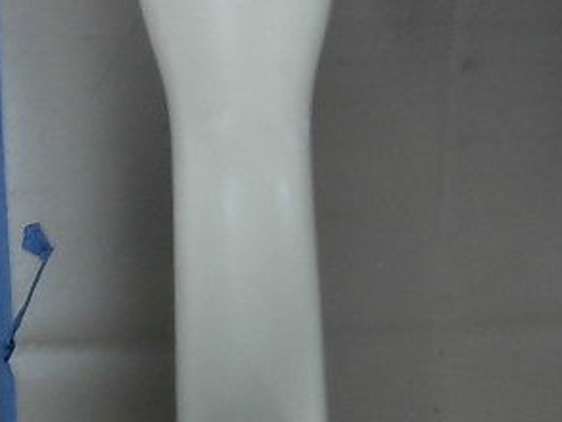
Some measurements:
Is the spot at pixel (261, 309) or is the spot at pixel (46, 140) the farther one from the camera?
the spot at pixel (46, 140)
Tell me how far into the scene the spot at pixel (284, 140) sits, measured from the camera. No need to be exact.
148 millimeters
How far does the spot at pixel (488, 23) lie from the point of view of this shot? No need to be exact.
473 millimeters
Please determine how far apart the spot at pixel (119, 346) and the spot at pixel (284, 140) are. No need to be exact.
359 millimeters
Q: distance between the spot at pixel (46, 140) and the spot at pixel (194, 79)? No need to be exact.
322 millimeters
I need to know if the spot at pixel (75, 131) is closer than 1000 millimeters to the camera. Yes or no?
yes
At what distance from the camera does the spot at pixel (194, 79) appear? No need to be exact.
147 millimeters
